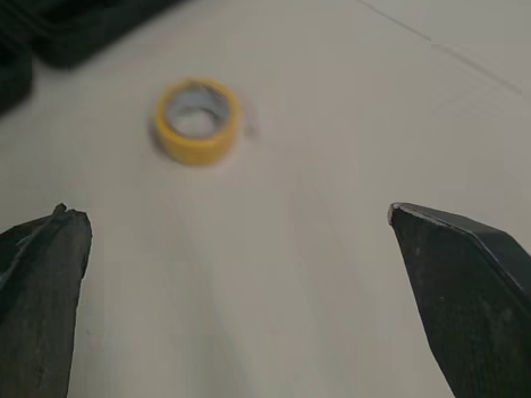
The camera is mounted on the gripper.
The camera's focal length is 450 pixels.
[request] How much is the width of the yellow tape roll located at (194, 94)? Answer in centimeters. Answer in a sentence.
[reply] I'd estimate 4.5cm.
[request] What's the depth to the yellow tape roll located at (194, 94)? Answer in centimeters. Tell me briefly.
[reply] Estimated at 24.8cm.
